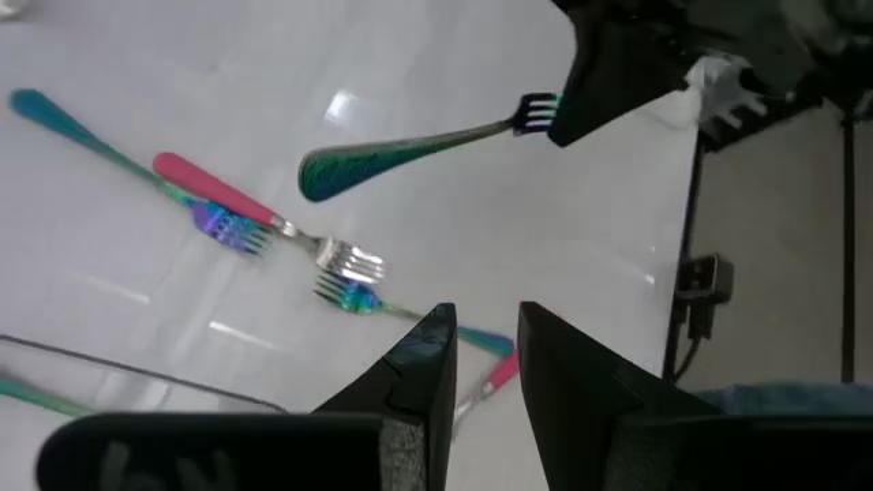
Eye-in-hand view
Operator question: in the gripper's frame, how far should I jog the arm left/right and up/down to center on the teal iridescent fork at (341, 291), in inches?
left by 3.5 inches / down by 3.7 inches

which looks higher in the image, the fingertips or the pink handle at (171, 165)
the pink handle at (171, 165)

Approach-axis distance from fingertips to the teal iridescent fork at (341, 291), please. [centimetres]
22.0 centimetres

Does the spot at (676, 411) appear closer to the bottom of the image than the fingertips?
yes

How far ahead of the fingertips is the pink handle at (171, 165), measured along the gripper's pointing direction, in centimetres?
22.9 centimetres

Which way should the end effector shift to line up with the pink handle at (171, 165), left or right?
left

